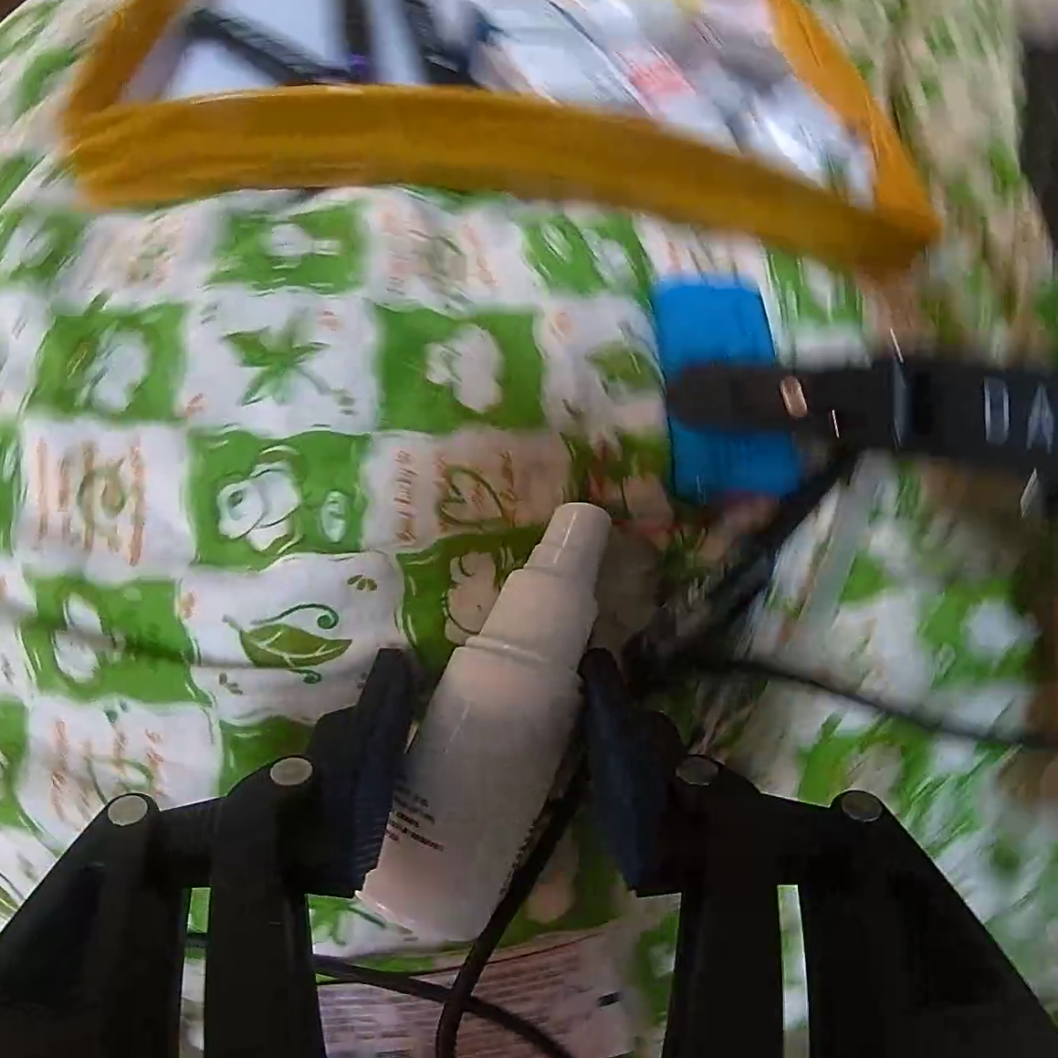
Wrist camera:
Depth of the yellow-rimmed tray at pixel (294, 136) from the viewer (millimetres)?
~118 millimetres
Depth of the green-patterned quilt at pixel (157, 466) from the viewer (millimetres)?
~115 millimetres
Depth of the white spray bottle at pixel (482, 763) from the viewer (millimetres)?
~91 millimetres
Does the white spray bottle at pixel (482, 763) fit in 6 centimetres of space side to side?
Yes
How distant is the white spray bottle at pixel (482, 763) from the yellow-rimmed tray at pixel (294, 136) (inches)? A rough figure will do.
~6 inches
